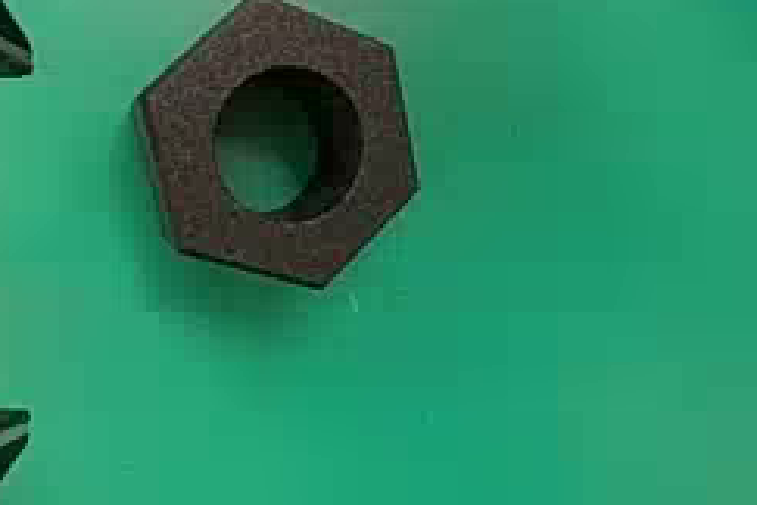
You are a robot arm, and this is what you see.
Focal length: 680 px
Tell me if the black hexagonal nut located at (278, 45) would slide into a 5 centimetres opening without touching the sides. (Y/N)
N
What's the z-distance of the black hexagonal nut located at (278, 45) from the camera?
0.220 metres
